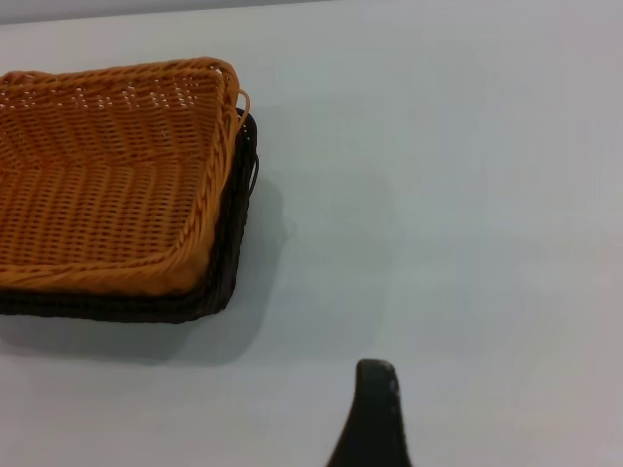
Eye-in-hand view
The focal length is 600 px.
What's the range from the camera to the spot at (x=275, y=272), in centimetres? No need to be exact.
The camera is 53cm from the spot at (x=275, y=272).

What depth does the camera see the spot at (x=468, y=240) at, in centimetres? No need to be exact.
Estimated at 53cm.

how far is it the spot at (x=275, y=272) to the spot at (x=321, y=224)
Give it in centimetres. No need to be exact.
I get 6cm.

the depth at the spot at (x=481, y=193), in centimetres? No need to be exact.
About 55cm.

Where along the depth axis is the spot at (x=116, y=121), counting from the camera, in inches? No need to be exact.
Estimated at 21in.

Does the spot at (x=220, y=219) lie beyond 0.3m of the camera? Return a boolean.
True

